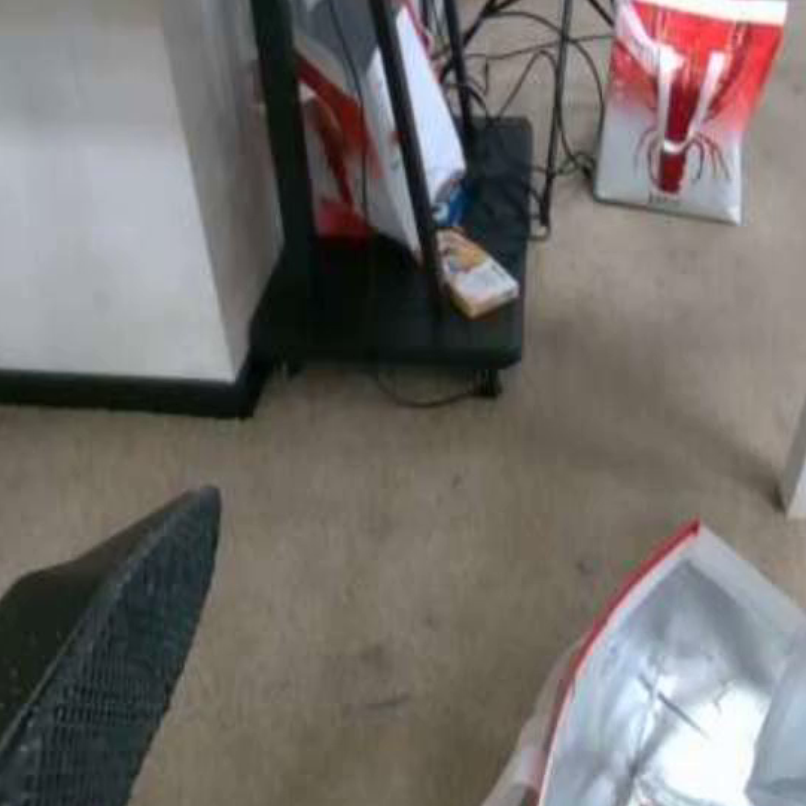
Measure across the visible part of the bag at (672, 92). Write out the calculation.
True size ~ 26.6 cm
Edges: (610, 80), (755, 108)
Size in the image = sqrt((755 - 610)**2 + (108 - 80)**2) = 148 px
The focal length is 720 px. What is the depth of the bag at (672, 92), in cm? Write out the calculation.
Distance from the camera = focal length * true size / size in the image = 720 * 26.6 / 148 = 129.4 cm
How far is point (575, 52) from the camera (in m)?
1.921
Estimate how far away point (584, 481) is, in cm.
101.3
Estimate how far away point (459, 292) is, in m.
1.118
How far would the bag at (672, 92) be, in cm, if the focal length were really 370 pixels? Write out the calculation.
Distance from the camera = focal length * true size / size in the image = 370 * 26.6 / 148 = 66.5 cm
